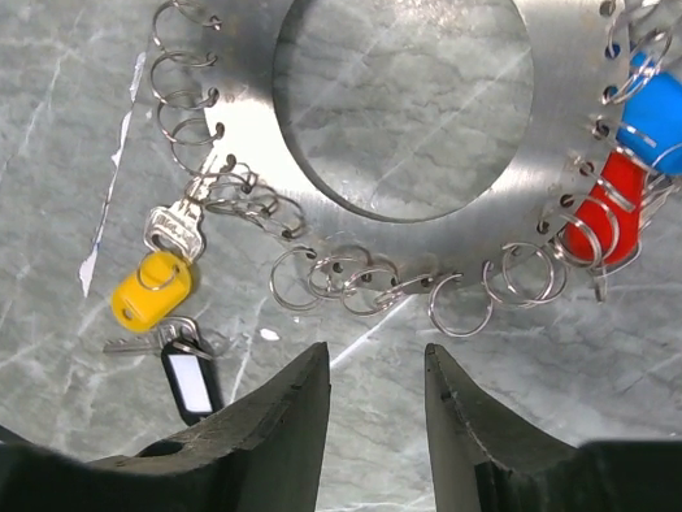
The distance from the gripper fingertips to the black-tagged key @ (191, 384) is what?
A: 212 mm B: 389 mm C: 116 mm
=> C
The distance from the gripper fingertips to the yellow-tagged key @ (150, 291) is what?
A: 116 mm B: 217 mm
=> A
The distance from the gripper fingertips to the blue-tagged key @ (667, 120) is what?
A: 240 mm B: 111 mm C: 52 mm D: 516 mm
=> B
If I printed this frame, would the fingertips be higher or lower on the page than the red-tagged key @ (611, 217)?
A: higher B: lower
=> B
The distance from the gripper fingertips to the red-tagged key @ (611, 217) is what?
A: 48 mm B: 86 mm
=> B
